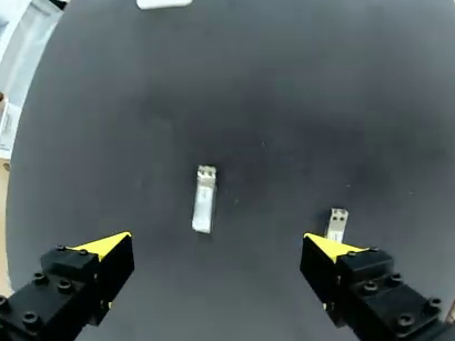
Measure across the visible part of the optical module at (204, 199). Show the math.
Actual size ≈ 5.7 cm
Opposite edges: (201, 232), (208, 166)
Size in the image = √((208 - 201)² + (232 - 166)²) = 66 px
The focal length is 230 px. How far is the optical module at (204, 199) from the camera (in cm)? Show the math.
Depth = focal length · actual size / size in the image = 230 · 5.7 / 66 = 19.9 cm
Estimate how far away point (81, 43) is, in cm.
28.2
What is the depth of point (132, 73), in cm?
24.3
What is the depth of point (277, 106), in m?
0.196
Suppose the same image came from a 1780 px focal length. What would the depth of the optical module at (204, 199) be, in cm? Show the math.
Depth = focal length · actual size / size in the image = 1780 · 5.7 / 66 = 153.7 cm
